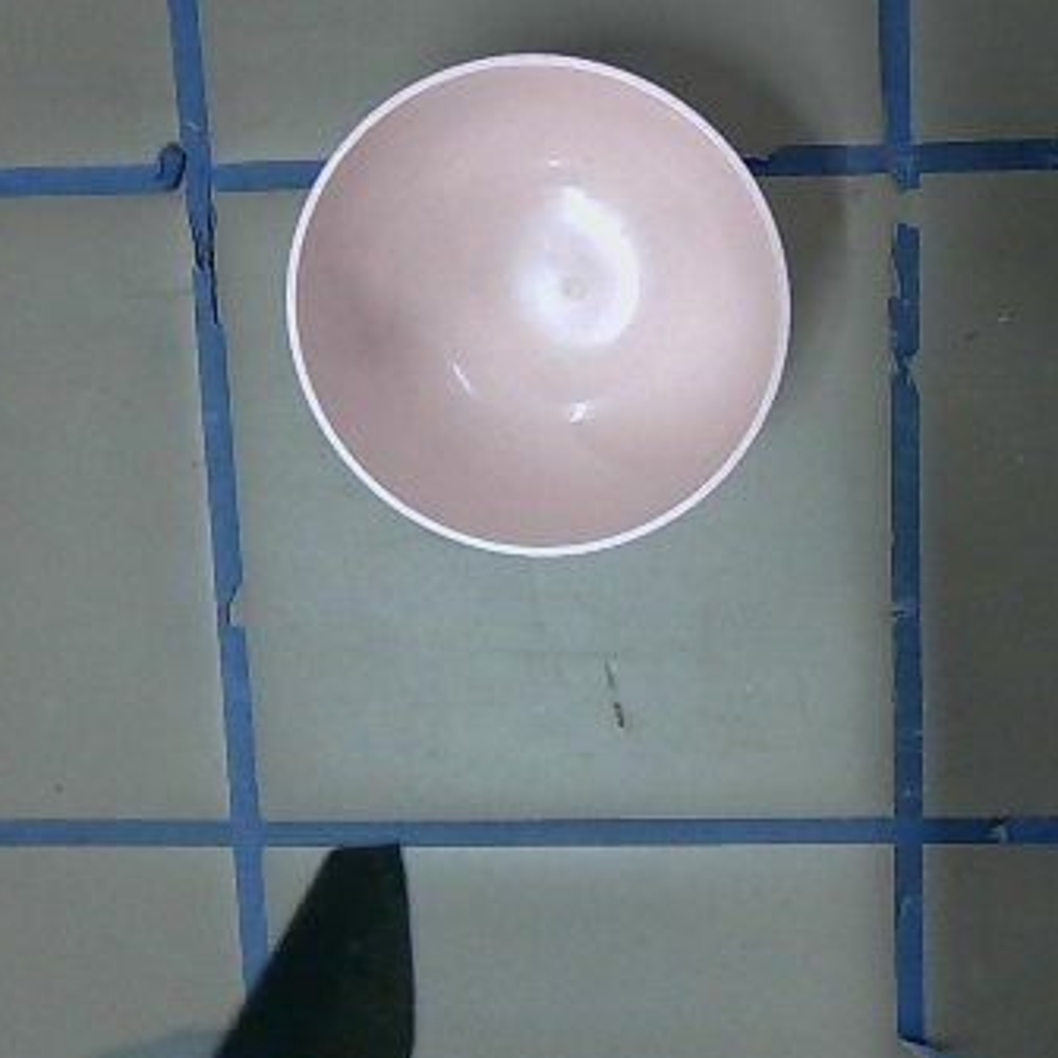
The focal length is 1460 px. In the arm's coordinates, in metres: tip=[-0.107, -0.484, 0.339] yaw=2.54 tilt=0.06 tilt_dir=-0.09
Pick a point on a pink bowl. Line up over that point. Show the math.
Pink bowl: at (543, 288)
Where the gripper would land: (816, 388)
Gap right in the image: about -0.091 m
Gap up in the image: about 0.036 m
Image right, in the arm's axes = (cos(yaw), sin(yaw)) = (cos(2.54), sin(2.54)) = (-0.824, 0.566)
Image up, in the arm's axes = (-sin(yaw), cos(yaw)) = (-0.566, -0.824)
Move = gap right * image right + gap up * image up = -0.091 * (-0.824, 0.566) + 0.036 * (-0.566, -0.824) = (0.055, -0.081) m
Goal = tip + move = (-0.107, -0.484) + (0.055, -0.081) = (-0.052, -0.565) m
Length of the move = sqrt(0.055^2 + (-0.081)^2) = 0.098 m
Lined up before the move (within 0.02 m)? 0.098 >= 0.02, so no
